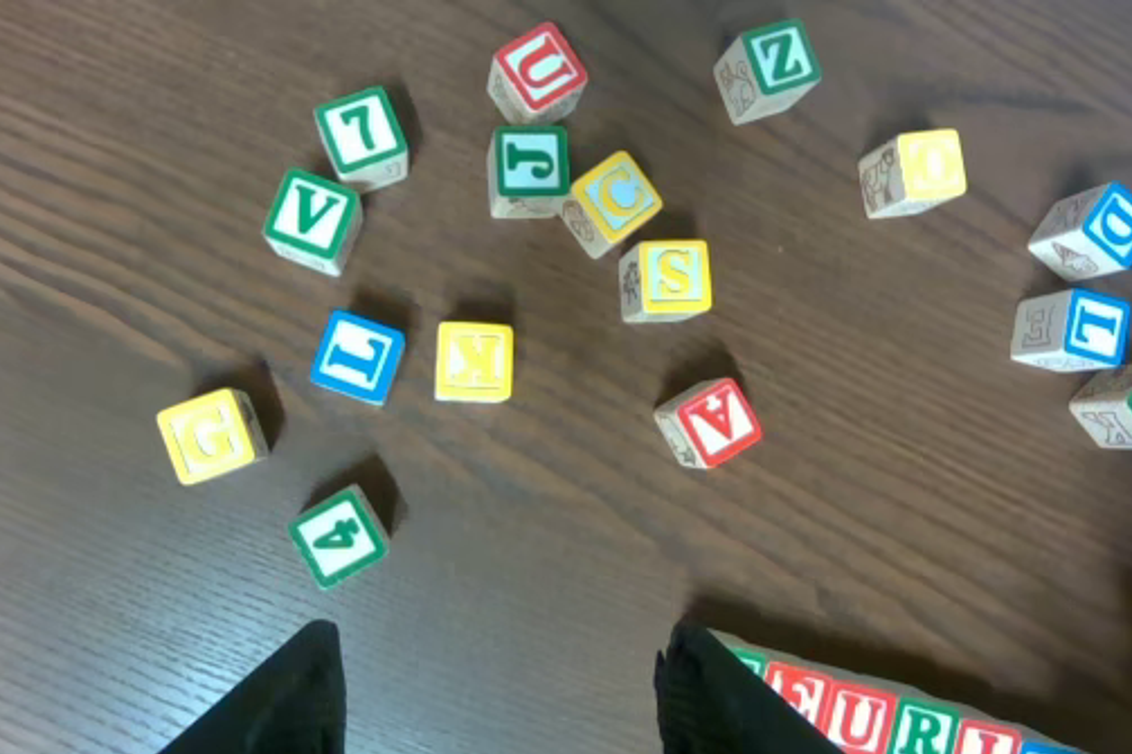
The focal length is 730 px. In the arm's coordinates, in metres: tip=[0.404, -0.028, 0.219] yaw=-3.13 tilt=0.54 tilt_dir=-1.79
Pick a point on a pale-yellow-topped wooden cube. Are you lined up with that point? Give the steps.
Pale-yellow-topped wooden cube: at (613, 203)
Going straight down, the gripper lands at: (421, 517)
Offset right in the image ≈ 0.076 m
Offset up in the image ≈ 0.131 m
Image right, in the arm's axes = (cos(yaw), sin(yaw)) = (cos(-3.13), sin(-3.13)) = (-1.000, -0.012)
Image up, in the arm's axes = (-sin(yaw), cos(yaw)) = (0.012, -1.000)
Move = offset right × image right + offset up × image up = 0.076 × (-1.000, -0.012) + 0.131 × (0.012, -1.000) = (-0.074, -0.132) m
Target = tip + move = (0.404, -0.028) + (-0.074, -0.132) = (0.330, -0.160) m
Length of the move = √((-0.074)² + (-0.132)²) = 0.151 m
Lined up (within 0.02 m)? 0.151 ≥ 0.02, so no
